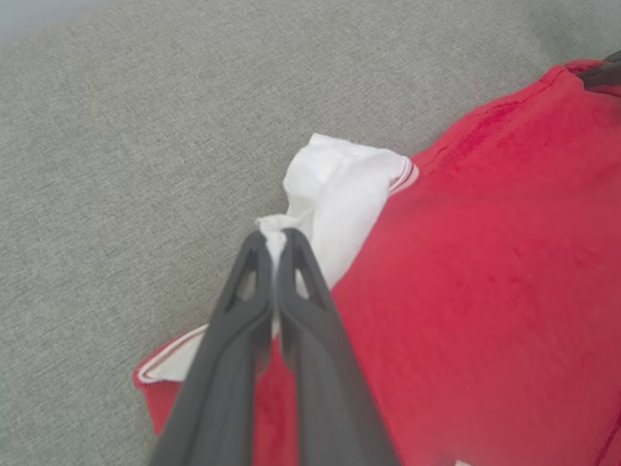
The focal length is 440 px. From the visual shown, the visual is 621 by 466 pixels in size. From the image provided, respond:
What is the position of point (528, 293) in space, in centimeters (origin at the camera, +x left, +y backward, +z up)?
(-13.0, -26.6, -3.6)

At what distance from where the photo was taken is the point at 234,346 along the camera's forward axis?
2.93 inches

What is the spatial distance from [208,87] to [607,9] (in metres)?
0.381

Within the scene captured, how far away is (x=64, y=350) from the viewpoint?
0.214 m

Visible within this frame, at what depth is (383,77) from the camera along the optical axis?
316mm

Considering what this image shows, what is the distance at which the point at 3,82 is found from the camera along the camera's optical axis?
11.01 inches

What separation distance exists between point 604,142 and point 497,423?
21.7 cm

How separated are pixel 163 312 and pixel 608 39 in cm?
43.0

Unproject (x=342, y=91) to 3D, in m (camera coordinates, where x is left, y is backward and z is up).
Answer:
(-0.023, -0.304, 0.100)

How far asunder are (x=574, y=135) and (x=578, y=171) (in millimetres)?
28

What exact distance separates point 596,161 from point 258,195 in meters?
0.241

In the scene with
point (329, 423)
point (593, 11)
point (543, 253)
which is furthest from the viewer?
point (593, 11)

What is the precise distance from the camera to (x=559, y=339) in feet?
0.862

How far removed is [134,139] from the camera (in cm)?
26.7

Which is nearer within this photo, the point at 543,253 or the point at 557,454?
the point at 557,454

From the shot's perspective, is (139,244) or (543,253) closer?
(139,244)

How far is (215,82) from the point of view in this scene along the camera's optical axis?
0.294m

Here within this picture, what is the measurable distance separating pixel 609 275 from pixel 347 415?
290 mm

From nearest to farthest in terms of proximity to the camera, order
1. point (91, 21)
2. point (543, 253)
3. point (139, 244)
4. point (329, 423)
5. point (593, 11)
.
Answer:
point (329, 423) < point (139, 244) < point (543, 253) < point (91, 21) < point (593, 11)

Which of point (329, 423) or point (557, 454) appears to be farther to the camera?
point (557, 454)

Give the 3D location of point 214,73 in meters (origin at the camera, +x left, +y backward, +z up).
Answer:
(0.067, -0.297, 0.112)

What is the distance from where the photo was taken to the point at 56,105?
0.897ft

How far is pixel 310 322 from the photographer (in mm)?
78
